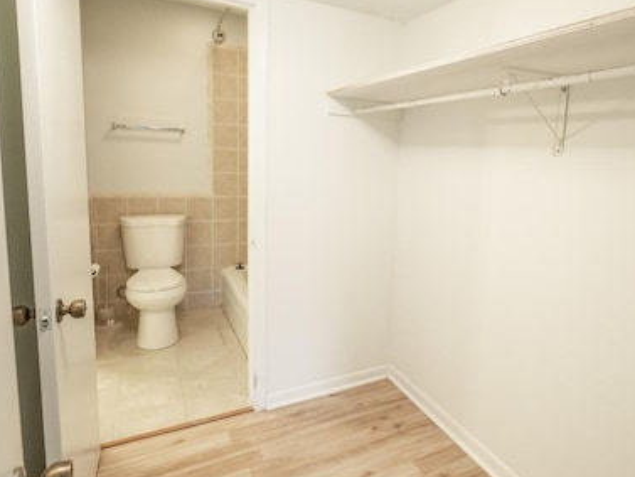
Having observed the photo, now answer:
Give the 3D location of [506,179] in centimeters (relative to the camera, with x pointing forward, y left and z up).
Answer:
(163, -82, 26)

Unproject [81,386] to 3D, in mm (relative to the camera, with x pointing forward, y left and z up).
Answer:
(1648, 785, -509)

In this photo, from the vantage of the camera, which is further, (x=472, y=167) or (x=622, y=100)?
(x=472, y=167)

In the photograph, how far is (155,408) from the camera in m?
2.44

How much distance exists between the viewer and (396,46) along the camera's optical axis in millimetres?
2306

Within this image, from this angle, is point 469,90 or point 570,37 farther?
point 469,90

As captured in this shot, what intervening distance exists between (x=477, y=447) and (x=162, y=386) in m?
1.80

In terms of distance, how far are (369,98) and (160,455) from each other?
199 cm

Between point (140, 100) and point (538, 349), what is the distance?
3.13 m

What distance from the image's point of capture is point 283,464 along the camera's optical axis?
1.96 meters

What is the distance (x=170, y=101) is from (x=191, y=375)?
6.54 feet

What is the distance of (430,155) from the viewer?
6.96 ft

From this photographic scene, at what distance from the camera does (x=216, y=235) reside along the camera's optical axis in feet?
12.0

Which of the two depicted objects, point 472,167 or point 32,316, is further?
point 472,167

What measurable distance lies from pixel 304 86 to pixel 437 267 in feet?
3.88

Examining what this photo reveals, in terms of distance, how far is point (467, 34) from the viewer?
1802 millimetres

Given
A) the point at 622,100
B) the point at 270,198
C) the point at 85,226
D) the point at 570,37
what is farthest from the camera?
the point at 270,198

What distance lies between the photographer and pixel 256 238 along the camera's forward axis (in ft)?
7.28

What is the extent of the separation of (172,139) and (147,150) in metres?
0.20

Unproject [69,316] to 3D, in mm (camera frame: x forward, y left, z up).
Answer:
(1409, 708, -225)

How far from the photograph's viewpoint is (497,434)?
1.76 m

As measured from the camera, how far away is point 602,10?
118cm

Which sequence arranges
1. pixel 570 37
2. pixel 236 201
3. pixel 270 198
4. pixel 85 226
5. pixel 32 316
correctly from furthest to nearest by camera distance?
pixel 236 201 > pixel 270 198 > pixel 85 226 > pixel 32 316 > pixel 570 37
